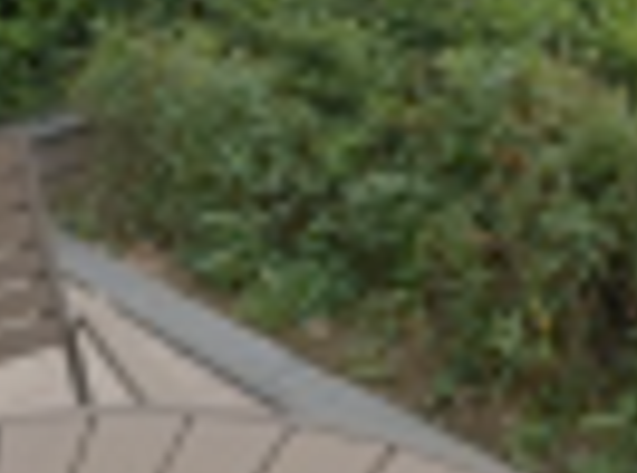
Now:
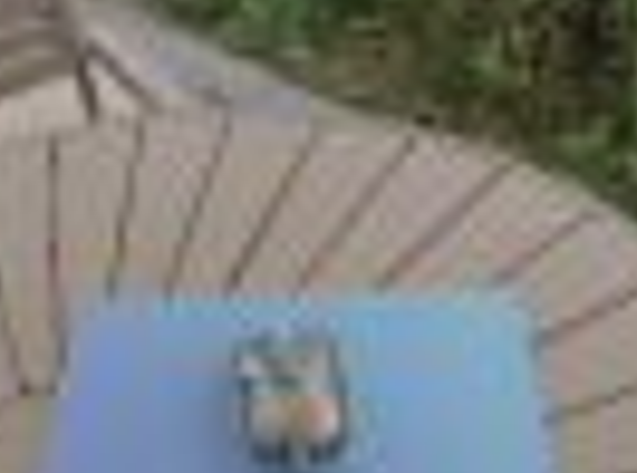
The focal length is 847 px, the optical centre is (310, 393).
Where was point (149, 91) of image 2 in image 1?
[131, 376]
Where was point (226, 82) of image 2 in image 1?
[241, 358]
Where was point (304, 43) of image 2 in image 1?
[322, 319]
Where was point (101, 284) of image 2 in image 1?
out of view
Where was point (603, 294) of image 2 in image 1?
out of view
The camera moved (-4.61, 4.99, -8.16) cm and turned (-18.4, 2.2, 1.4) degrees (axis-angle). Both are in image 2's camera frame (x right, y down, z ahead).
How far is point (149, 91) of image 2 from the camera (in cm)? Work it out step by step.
Same point in image 1: (131, 376)
Lens distortion: too large to triangulate
Depth ≈ 94.1 cm
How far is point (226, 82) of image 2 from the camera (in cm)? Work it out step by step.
Same point in image 1: (241, 358)
Lens distortion: too large to triangulate
Depth ≈ 211.8 cm
